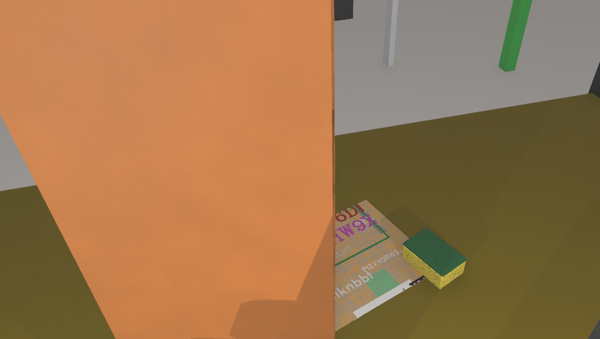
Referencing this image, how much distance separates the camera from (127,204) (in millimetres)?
337

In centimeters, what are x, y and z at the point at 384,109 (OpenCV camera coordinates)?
(47.2, -33.8, 270.4)

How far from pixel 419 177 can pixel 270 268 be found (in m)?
0.66

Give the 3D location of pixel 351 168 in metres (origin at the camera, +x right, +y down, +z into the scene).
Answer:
(0.107, -0.002, 1.008)

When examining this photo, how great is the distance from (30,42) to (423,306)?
0.64 meters

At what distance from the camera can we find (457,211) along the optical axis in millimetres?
894

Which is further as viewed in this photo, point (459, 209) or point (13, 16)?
point (459, 209)

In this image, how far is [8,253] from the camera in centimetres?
86.7

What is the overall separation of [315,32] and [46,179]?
8.27 inches

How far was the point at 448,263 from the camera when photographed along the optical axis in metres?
0.75

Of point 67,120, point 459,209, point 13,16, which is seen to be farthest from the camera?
point 459,209

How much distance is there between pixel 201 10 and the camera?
24.7 centimetres

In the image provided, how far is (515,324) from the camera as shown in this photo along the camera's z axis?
706 mm

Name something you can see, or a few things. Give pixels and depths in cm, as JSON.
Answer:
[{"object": "sponge", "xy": [434, 258], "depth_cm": 76.2}]

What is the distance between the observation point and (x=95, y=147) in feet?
1.01

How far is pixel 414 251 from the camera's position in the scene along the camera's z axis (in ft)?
2.54

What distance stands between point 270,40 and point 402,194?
724 mm

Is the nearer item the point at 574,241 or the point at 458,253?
the point at 458,253
